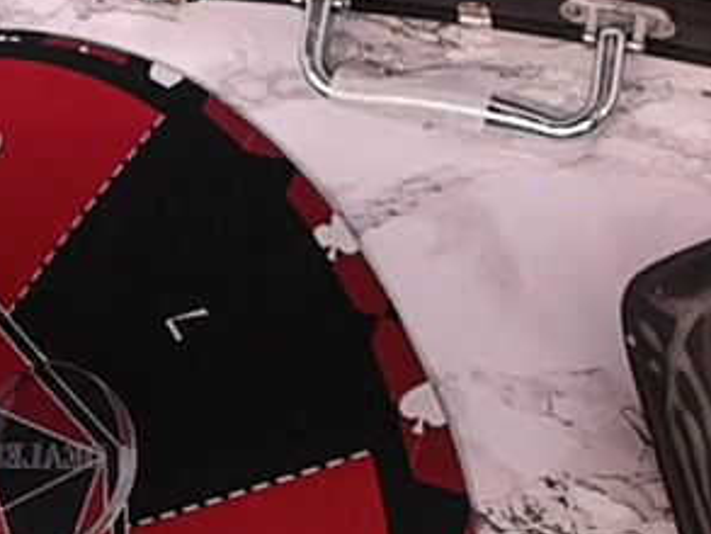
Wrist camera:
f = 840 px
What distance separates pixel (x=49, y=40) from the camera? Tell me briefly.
About 31.7 cm from the camera.
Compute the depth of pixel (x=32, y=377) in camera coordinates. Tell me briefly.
Close to 26.1 cm.
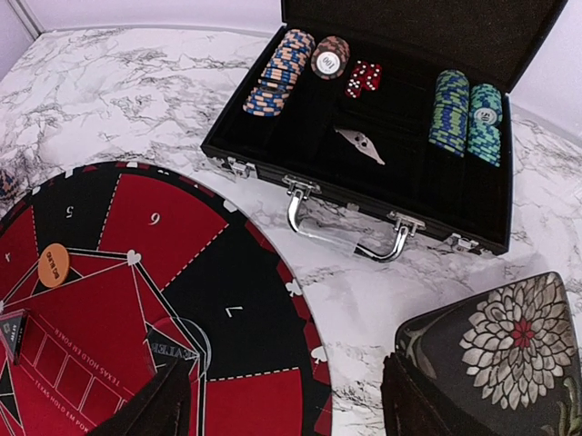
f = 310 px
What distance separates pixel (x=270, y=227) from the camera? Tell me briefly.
About 28.2 cm from the camera.
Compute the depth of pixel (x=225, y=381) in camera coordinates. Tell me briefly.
Close to 23.0 cm.
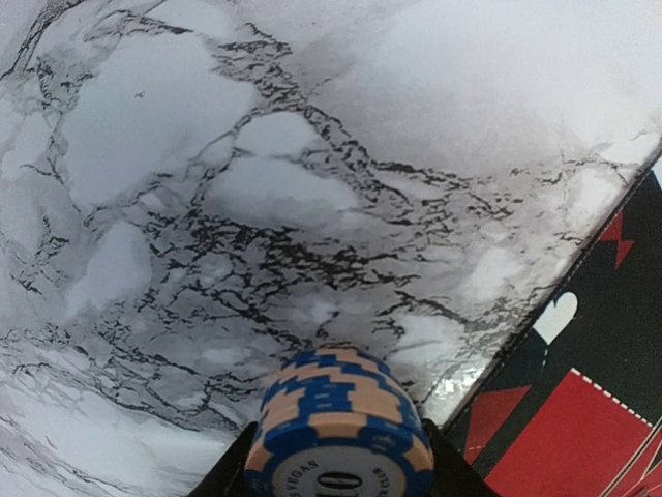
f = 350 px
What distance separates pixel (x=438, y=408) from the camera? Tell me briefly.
About 9.2 cm from the camera.
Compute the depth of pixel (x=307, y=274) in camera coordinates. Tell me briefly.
Close to 8.2 cm.
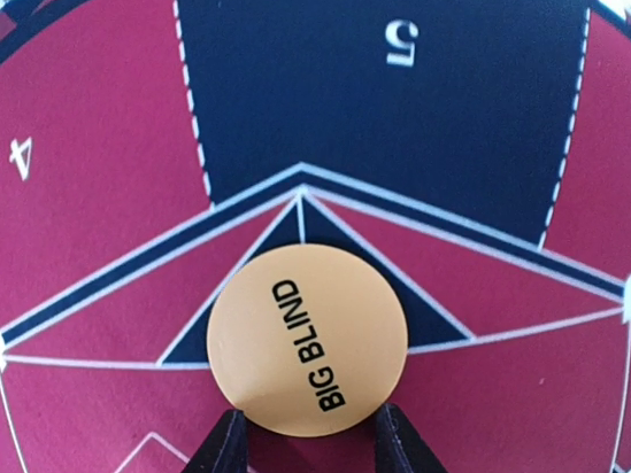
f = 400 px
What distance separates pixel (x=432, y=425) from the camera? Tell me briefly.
About 9.7 cm from the camera.
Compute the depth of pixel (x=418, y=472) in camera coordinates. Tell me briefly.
Close to 6.4 cm.
